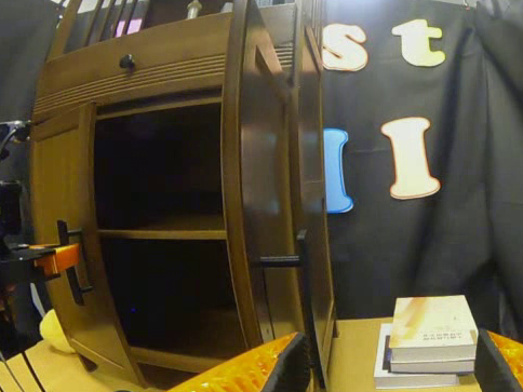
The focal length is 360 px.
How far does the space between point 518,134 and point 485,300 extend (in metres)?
0.66

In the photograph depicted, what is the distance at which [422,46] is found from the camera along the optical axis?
113.7 centimetres

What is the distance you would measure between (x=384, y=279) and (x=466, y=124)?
2.308 ft

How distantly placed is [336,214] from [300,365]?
1067 millimetres

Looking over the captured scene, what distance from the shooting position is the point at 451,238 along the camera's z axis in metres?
1.06

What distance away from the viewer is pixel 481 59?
1.03m

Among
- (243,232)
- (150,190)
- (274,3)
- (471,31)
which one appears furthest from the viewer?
(471,31)

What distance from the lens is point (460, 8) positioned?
1.12m

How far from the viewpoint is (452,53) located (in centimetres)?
110.4

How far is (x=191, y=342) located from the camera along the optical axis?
2.132ft

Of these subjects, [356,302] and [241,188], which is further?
[356,302]

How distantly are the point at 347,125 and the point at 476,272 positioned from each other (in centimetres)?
75.0

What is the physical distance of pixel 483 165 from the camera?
1.01 m

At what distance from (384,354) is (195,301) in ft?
1.69

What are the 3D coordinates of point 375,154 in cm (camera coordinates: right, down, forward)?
(39.0, -16.8, 115.0)

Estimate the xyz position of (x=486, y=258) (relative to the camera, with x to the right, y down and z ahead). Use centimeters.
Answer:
(73.8, 25.2, 97.0)

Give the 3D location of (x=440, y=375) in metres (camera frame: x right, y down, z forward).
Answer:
(0.298, 0.392, 0.509)

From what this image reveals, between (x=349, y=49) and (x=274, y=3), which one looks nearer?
(x=274, y=3)

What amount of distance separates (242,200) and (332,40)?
122.7cm

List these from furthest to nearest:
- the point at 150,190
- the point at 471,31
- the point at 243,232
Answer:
1. the point at 471,31
2. the point at 150,190
3. the point at 243,232

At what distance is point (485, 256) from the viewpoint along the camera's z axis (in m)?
0.97

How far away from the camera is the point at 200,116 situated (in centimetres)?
58.8
